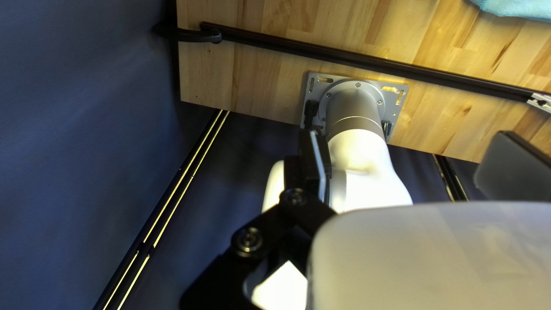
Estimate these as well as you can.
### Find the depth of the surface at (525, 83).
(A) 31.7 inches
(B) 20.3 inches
B

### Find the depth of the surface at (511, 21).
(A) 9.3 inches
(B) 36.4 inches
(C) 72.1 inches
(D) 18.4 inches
D

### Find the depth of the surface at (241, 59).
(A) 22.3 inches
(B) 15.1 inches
A

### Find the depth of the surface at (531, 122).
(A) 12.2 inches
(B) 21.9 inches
B

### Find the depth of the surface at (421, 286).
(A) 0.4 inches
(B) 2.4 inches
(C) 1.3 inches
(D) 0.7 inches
B

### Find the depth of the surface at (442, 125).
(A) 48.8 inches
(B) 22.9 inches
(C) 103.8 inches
B

